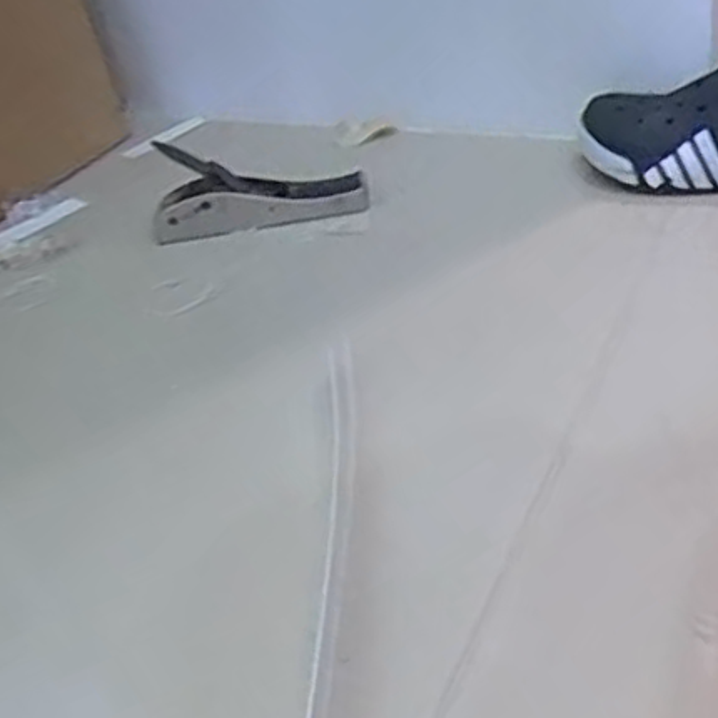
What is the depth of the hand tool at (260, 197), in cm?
93.2
